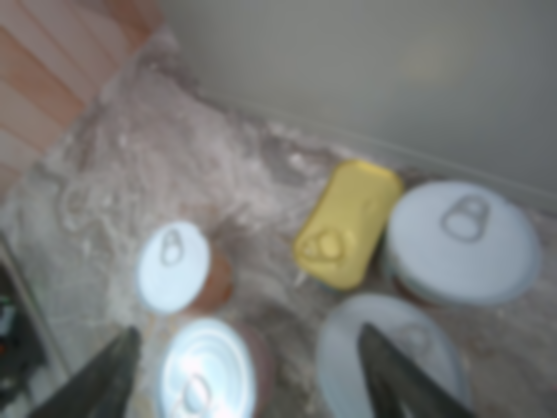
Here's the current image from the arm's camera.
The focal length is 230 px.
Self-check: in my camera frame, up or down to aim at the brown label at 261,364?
down
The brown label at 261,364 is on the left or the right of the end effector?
right
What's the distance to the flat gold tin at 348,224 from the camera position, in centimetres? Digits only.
18.4
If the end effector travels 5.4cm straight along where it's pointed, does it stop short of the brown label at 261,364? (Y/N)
N
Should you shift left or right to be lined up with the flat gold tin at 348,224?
right
